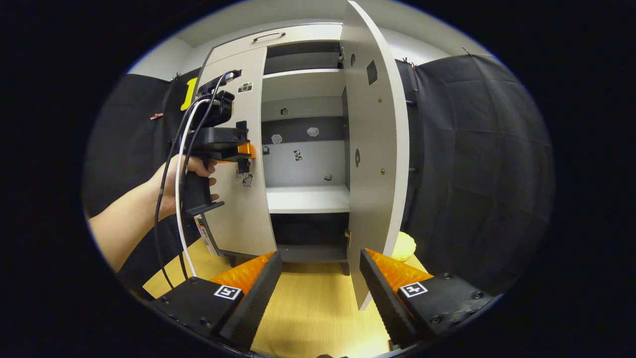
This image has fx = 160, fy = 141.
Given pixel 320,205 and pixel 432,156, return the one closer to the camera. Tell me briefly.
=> It looks like pixel 320,205 is nearer.
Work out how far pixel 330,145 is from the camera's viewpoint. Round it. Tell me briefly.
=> 26 in from the camera.
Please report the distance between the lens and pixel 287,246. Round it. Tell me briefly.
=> That's 22 in.
